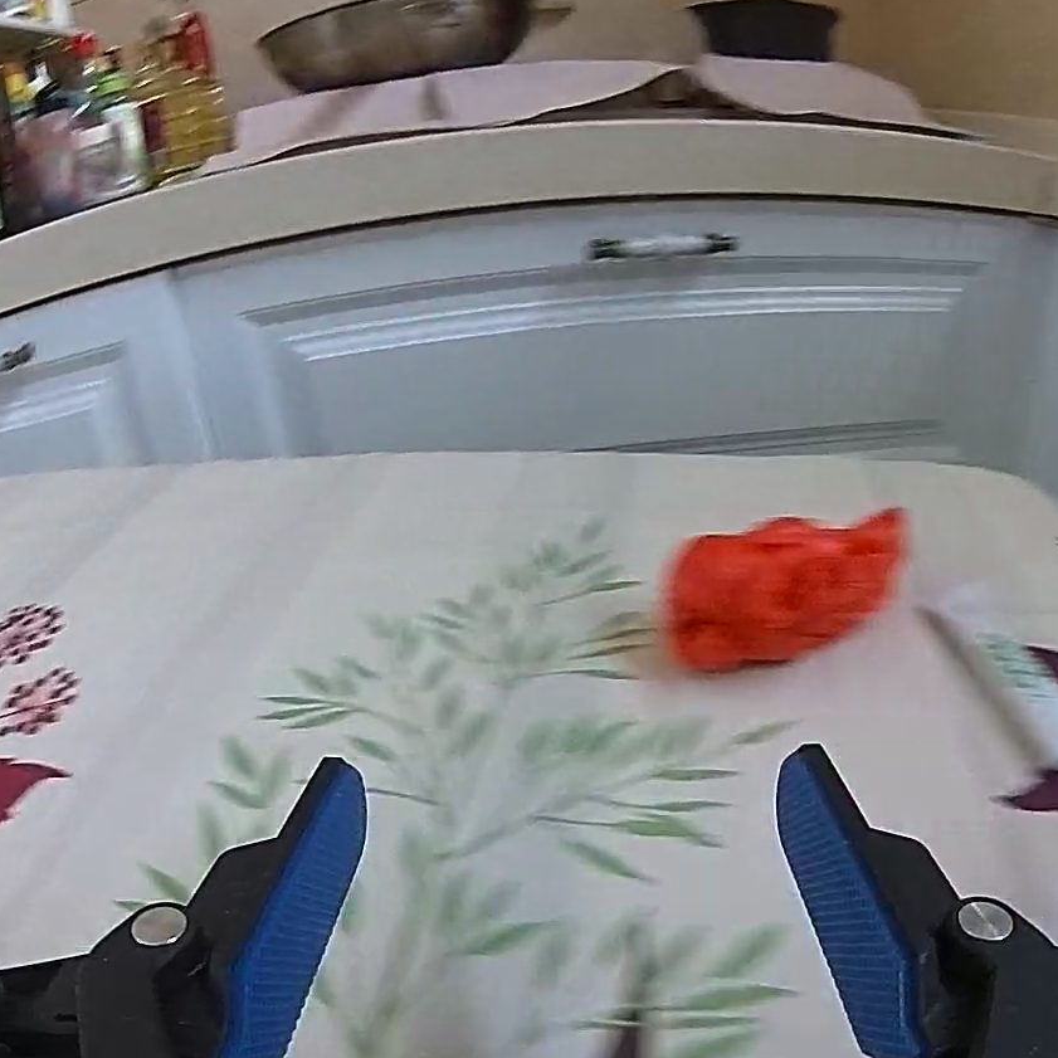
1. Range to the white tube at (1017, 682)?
22.7 centimeters
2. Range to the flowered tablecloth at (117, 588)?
33.6 centimeters
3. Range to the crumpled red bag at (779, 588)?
23.9 centimeters
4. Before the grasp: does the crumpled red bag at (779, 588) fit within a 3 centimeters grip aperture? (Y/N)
N
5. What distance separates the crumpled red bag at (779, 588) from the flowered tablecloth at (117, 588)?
30.7 centimeters
